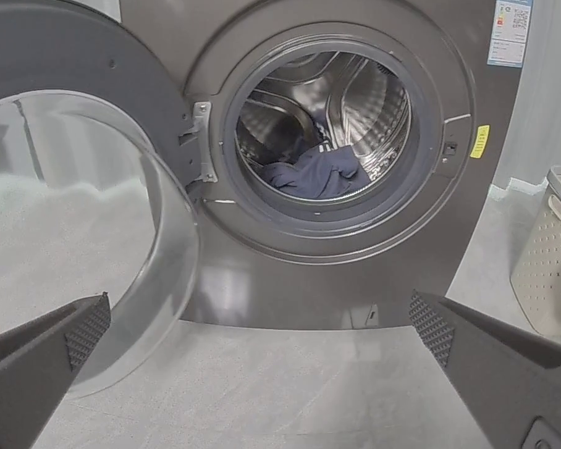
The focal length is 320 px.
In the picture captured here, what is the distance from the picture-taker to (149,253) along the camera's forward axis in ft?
1.332

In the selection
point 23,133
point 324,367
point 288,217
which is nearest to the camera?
point 23,133

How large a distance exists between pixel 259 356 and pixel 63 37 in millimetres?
683

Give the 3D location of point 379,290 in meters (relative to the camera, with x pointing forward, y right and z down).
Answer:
(0.656, 0.200, 0.139)

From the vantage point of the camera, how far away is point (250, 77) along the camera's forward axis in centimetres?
39.4

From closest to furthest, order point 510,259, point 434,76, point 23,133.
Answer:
point 23,133, point 434,76, point 510,259

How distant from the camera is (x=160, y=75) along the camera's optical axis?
1.040 feet

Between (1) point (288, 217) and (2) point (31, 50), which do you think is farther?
(1) point (288, 217)

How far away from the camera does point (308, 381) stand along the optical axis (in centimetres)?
66.3

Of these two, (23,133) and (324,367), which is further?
(324,367)

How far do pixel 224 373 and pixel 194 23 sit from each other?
658mm

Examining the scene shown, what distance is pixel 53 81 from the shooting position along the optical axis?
215 millimetres

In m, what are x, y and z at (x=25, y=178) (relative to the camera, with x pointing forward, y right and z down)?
(0.231, -0.223, -0.028)

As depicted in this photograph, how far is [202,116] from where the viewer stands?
0.433m

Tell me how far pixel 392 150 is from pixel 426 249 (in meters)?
0.197

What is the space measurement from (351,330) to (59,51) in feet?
2.484

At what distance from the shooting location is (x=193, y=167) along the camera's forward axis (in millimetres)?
430

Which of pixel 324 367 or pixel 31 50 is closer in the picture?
pixel 31 50

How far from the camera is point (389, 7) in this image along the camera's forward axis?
336mm

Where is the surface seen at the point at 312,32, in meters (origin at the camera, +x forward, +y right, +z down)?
(0.362, 0.046, -0.244)

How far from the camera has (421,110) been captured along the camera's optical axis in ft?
1.392

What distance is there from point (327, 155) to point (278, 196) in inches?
6.37

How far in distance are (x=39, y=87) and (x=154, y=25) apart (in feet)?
0.681
